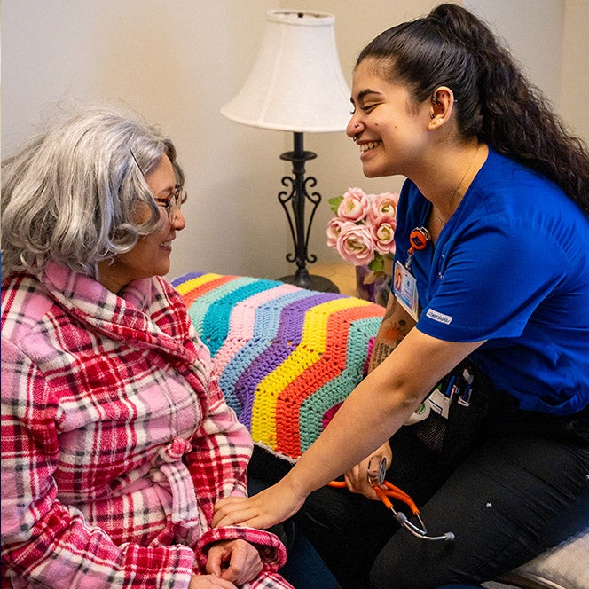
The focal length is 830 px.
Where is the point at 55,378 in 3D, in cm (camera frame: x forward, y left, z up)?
(117, 34, -12)

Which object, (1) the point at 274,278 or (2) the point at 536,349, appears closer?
(2) the point at 536,349

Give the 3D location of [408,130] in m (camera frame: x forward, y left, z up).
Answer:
(1.34, -0.18, 0.26)

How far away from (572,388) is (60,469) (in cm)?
82

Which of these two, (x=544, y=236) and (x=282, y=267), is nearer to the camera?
(x=544, y=236)

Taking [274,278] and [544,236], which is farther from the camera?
[274,278]

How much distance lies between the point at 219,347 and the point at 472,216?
2.16ft

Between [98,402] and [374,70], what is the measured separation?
688 millimetres

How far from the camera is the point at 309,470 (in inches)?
52.9

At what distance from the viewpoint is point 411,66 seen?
52.6 inches

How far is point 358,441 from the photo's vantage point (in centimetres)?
133

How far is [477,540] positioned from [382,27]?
5.38 feet

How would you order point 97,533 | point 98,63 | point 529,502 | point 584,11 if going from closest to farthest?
point 97,533
point 529,502
point 98,63
point 584,11

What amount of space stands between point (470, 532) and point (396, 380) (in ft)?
1.09

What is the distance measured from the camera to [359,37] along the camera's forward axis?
2.58 metres

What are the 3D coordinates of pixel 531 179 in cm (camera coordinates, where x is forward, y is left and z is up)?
(133, -38, 18)

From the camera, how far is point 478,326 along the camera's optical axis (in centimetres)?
123

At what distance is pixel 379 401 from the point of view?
1.31 meters

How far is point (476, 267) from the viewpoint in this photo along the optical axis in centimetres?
122

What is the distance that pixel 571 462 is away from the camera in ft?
4.64

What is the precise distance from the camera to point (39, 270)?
1186mm

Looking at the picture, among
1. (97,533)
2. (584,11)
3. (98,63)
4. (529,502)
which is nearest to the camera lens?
(97,533)

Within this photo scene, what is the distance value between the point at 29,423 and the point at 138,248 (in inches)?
12.1
